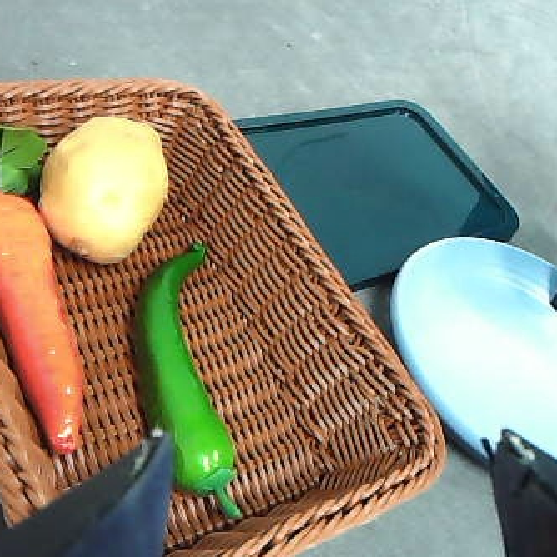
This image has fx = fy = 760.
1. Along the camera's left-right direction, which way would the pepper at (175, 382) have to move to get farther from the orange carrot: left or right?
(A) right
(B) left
(A)
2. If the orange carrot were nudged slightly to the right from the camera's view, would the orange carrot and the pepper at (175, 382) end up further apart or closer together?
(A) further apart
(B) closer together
(B)
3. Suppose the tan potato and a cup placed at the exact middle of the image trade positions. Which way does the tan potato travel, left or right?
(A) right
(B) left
(A)
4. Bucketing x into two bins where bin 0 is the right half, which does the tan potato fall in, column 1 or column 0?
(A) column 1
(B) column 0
(A)
